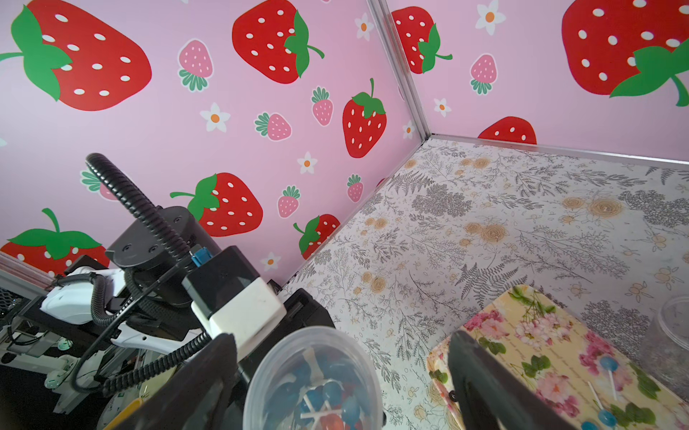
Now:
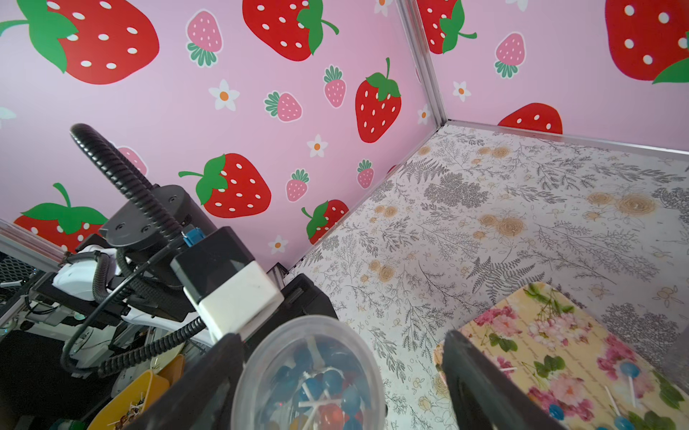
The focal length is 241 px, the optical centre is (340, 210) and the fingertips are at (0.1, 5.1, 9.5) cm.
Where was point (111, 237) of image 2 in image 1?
[119, 258]
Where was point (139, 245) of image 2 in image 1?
[147, 265]
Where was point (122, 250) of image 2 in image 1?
[131, 270]
